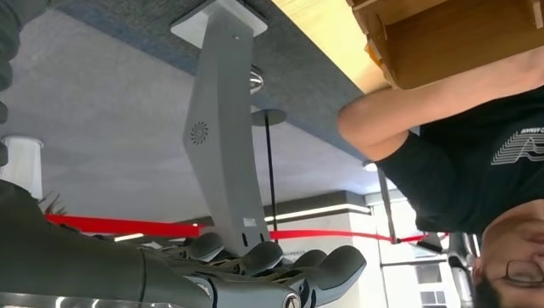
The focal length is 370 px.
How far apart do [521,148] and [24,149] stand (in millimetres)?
3019

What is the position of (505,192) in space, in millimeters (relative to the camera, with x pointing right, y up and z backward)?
(511, -85, -821)

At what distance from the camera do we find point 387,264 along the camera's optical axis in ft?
20.24

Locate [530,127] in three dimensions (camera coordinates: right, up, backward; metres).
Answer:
(0.549, 0.055, -0.809)

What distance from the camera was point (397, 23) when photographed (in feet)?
1.08

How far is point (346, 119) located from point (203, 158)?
0.82 meters

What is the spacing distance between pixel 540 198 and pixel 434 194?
0.24 metres

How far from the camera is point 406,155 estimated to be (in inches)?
29.00

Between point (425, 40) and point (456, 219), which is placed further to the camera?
point (456, 219)

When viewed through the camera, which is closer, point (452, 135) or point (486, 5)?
point (486, 5)

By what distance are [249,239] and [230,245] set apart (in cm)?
8.9

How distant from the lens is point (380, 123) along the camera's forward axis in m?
0.64

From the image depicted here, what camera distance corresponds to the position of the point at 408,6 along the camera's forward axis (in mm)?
314

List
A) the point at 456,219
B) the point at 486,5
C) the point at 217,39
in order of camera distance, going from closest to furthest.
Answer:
the point at 486,5, the point at 456,219, the point at 217,39

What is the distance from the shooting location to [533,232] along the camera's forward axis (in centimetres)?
72.2

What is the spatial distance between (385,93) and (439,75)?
326 millimetres

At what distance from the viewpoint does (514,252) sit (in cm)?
71.7

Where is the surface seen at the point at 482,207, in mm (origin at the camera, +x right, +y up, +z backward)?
(463, -119, -822)

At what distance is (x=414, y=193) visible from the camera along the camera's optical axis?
0.80 metres

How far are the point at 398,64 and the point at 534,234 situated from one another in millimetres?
606

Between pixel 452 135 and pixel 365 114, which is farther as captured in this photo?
pixel 452 135

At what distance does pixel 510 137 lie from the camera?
80.9cm

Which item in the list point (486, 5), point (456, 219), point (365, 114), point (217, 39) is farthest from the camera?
point (217, 39)
